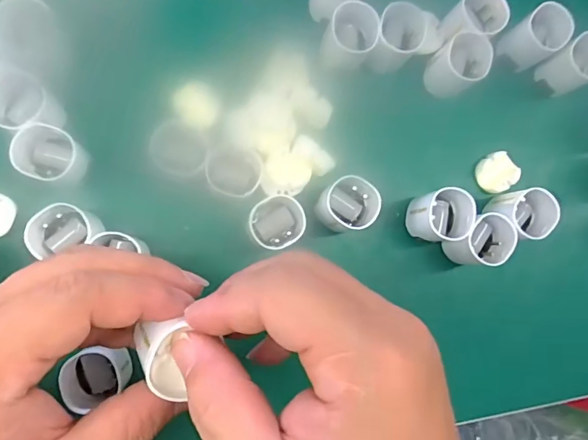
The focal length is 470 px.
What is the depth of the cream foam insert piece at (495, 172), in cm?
30.9
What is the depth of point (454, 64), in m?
0.281
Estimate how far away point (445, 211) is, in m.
0.271
